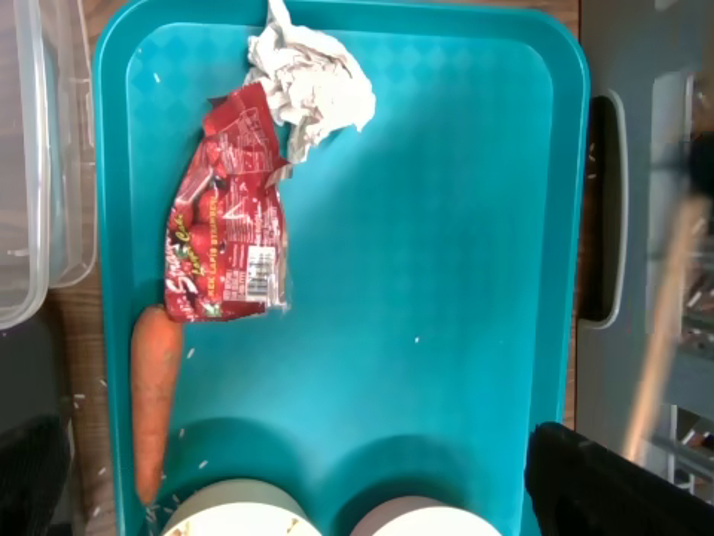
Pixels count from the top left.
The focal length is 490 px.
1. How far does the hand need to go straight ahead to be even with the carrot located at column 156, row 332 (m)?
~0.16 m
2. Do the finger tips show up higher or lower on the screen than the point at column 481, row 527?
higher
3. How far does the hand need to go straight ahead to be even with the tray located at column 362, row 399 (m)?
~0.19 m
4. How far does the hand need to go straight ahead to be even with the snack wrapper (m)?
~0.19 m
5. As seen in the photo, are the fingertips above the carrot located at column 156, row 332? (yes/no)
no
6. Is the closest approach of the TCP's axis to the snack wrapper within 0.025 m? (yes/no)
no
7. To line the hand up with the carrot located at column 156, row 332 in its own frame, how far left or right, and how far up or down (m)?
left: 0.08 m / down: 0.08 m
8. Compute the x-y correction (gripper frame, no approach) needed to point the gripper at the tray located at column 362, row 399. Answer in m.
right: 0.04 m / down: 0.15 m
